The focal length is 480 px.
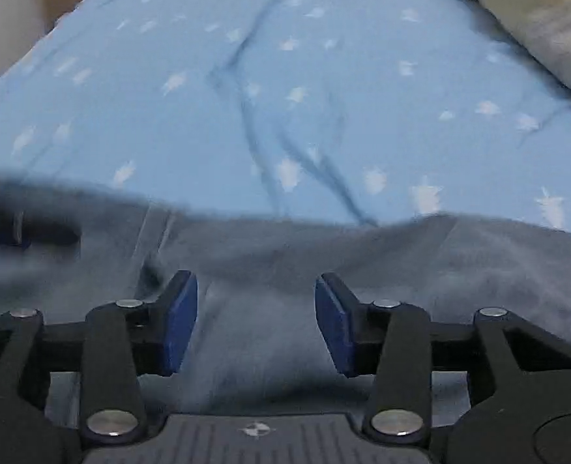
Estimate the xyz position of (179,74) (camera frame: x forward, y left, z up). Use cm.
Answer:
(56.6, 12.9, 19.1)

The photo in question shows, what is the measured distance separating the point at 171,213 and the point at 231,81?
0.820ft

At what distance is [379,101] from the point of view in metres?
0.506

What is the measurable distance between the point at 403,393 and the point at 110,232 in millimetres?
319

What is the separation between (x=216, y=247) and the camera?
32.3 cm

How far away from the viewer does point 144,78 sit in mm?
567

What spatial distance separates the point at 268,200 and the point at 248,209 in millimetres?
19

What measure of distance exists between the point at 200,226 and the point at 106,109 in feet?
0.873

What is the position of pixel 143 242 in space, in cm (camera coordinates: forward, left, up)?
(34.6, 10.3, -0.9)

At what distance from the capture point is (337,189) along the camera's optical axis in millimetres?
414

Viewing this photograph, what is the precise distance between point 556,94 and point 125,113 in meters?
0.506

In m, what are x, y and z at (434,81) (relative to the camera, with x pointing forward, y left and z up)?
(0.531, -0.175, 0.171)

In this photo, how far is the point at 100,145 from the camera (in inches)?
18.74

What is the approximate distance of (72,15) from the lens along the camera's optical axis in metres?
0.768

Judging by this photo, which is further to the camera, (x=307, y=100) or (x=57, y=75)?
(x=57, y=75)

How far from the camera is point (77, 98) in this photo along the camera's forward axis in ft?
1.771

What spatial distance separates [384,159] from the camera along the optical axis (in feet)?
1.444

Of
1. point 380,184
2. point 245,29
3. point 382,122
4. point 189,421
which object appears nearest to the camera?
point 189,421

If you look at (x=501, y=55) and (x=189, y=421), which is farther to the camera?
(x=501, y=55)

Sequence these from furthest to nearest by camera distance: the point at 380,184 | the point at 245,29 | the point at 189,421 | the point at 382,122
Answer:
the point at 245,29 → the point at 382,122 → the point at 380,184 → the point at 189,421

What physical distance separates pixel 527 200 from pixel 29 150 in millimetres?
503

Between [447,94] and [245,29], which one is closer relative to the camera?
[447,94]

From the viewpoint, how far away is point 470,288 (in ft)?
0.752
